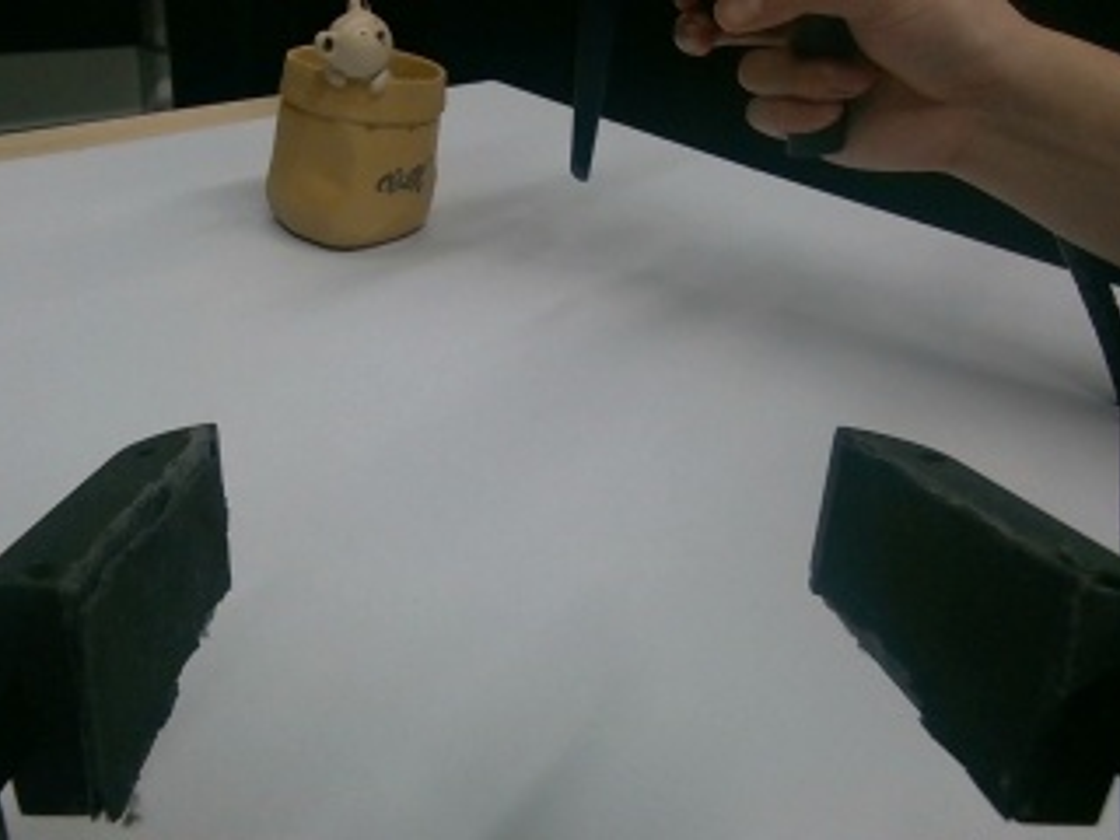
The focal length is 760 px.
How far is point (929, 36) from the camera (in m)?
0.282
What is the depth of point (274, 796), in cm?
15.7
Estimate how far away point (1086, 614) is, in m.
0.064
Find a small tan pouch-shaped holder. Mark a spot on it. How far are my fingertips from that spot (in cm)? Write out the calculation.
Where the fingertips would meet: at (519, 470), depth ≈ 11.4 cm
Small tan pouch-shaped holder: at (348, 187), depth ≈ 34.4 cm
Ahead = object depth - fingertip depth = 34.4 - 11.4 = 23.0 cm
Right of the fingertips ≈ -5.8 cm
Down from the fingertips ≈ -11.3 cm
Distance = √(ahead² + right² + down²) = √(23.0² + (-5.8)² + (-11.3)²) = 26.3 cm
